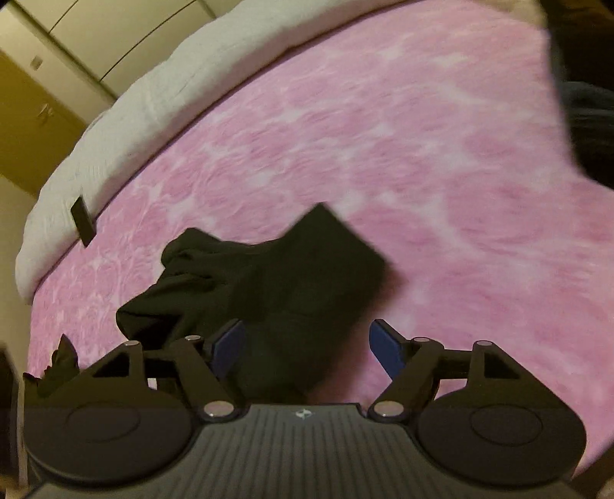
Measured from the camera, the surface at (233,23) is 60.7 cm away.
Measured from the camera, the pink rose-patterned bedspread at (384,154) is 39.8 cm away.
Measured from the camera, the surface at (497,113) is 33.8 cm away.
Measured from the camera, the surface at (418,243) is 32.6 cm away.
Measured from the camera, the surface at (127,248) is 59.3 cm away.
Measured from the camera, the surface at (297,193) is 43.6 cm away.
